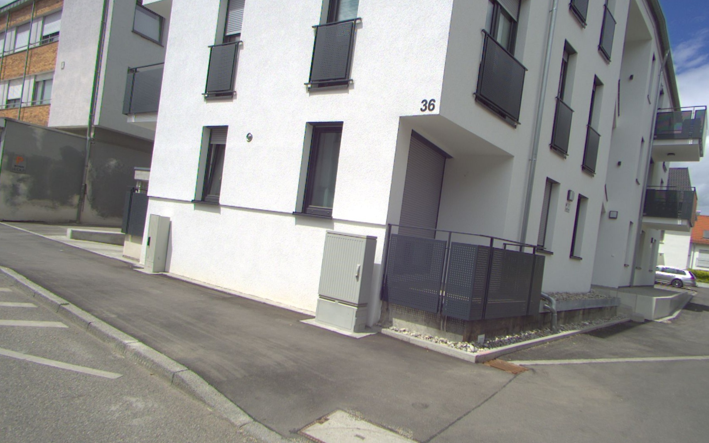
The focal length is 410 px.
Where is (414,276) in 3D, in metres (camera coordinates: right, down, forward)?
(0.89, 0.78, 6.00)

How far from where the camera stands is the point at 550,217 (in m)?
9.44

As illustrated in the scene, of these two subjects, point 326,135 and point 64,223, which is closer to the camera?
point 326,135

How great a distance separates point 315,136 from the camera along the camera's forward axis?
7431mm

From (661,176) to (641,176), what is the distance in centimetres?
635

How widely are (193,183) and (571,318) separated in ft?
28.2

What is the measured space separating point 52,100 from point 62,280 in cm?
1563

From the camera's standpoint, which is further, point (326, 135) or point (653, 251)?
point (653, 251)

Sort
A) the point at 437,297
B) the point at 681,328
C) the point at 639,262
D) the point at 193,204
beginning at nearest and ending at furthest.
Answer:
the point at 437,297
the point at 193,204
the point at 681,328
the point at 639,262

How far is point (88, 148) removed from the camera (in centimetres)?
1644

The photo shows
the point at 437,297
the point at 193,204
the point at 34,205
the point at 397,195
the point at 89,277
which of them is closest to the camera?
the point at 437,297

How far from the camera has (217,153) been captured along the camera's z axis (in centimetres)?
912

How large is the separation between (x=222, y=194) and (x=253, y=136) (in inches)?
53.2

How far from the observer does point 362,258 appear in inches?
233

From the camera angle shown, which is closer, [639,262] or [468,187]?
[468,187]

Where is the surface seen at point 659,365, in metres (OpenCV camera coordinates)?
(4.85, 2.20, 6.27)

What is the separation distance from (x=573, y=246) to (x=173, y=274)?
9.95 meters

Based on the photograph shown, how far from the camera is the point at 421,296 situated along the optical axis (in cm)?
592

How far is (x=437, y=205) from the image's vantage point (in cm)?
843

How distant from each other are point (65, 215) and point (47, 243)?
17.9ft

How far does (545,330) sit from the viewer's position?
7379 millimetres

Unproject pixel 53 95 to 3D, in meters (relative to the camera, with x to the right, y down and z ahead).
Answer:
(-13.33, -5.35, 18.87)

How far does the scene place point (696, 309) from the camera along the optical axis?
16.2 metres
